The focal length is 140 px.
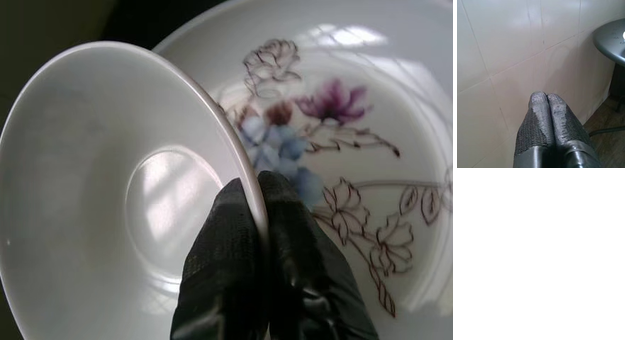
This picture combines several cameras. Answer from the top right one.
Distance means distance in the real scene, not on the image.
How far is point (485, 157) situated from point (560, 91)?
1.210 ft

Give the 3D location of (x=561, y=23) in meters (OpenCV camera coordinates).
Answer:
(0.068, -0.200, 0.467)

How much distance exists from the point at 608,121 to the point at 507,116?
2.658ft

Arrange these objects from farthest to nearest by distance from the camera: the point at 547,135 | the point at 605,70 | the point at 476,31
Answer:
the point at 605,70 → the point at 476,31 → the point at 547,135

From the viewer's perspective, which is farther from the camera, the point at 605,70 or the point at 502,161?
the point at 605,70

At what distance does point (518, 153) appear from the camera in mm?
59

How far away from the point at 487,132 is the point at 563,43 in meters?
0.386

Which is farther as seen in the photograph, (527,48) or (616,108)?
(616,108)

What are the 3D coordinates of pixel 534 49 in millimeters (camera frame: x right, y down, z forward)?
(-19, -102, 421)

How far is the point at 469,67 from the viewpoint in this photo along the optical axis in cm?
29.8

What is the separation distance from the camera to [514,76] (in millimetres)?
398

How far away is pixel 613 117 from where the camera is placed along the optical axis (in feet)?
3.337

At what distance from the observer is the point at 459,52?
27.3 cm

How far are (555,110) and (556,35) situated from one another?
1.429ft

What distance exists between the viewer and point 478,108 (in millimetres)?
350

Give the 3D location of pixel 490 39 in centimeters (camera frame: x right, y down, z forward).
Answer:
(-11.2, -10.0, 30.9)

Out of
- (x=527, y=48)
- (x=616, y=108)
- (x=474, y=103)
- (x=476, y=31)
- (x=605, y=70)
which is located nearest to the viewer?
(x=476, y=31)

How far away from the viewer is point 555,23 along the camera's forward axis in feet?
1.468

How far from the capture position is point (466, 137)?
1.168ft

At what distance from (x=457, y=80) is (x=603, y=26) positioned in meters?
0.629

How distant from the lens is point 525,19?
0.360 m

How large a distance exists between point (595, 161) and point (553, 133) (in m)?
0.019
